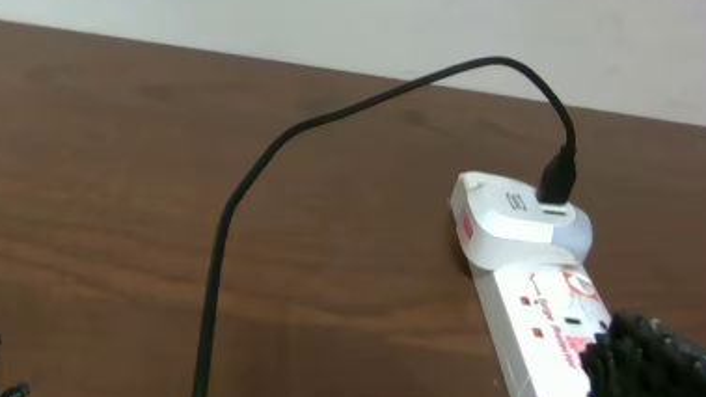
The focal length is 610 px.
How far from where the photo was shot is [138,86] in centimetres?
49.7

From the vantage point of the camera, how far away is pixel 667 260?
0.43 meters

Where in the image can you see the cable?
(215, 293)

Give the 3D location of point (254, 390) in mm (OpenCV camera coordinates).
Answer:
(-46, 89, 283)

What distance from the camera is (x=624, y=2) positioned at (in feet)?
1.90

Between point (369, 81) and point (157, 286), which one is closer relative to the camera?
point (157, 286)

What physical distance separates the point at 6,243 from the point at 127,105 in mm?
179

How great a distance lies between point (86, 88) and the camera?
18.80 inches

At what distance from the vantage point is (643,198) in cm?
49.5

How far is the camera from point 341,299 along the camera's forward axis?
341mm

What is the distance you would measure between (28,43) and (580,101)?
1.785ft

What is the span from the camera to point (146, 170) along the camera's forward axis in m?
0.40

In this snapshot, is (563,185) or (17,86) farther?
(17,86)

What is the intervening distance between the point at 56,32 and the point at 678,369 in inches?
24.01

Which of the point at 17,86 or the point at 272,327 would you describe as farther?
the point at 17,86

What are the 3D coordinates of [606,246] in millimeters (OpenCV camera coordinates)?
(169, 32, 433)

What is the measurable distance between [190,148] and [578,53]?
391mm

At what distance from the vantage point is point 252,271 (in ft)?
1.13
